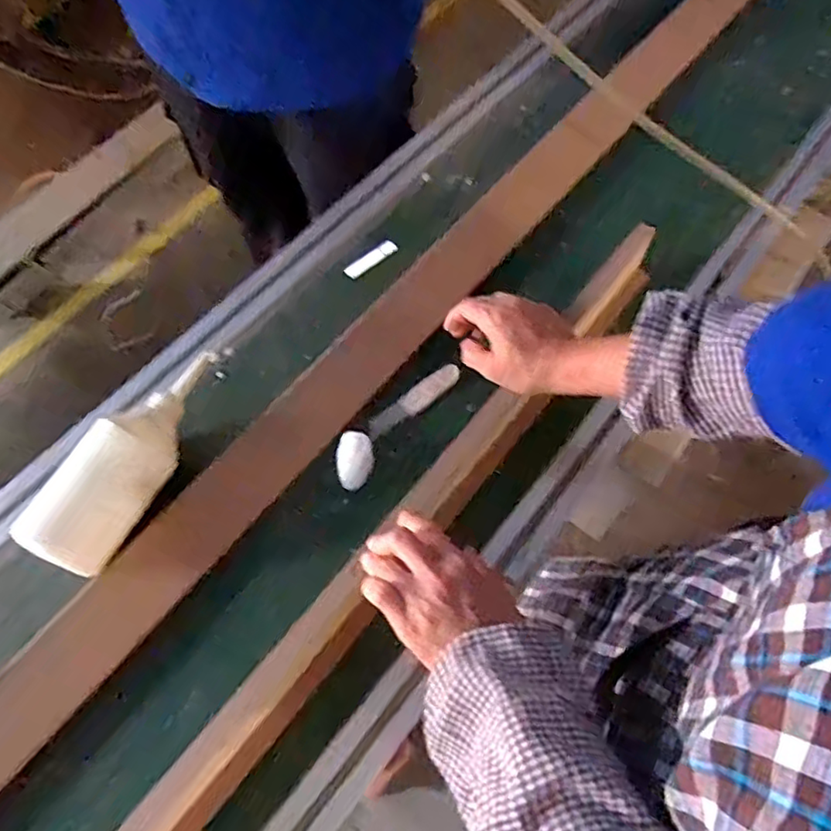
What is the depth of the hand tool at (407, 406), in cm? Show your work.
Edges: (455, 363), (341, 487)
Physical span across the view ≈ 14.9 cm
Span in pixels = sqrt((455 - 341)^2 + (487 - 363)^2) = 168 px
Focal length ≈ 610 px
Distance from the camera = focal length * physical span / span in pixels = 610 * 14.9 / 168 = 54.1 cm
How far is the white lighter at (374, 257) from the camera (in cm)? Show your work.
Edges: (346, 276), (395, 243)
Physical span across the view ≈ 6.2 cm
Span in pixels = sqrt((395 - 346)^2 + (276 - 243)^2) = 59 px
Distance from the camera = focal length * physical span / span in pixels = 610 * 6.2 / 59 = 64.1 cm
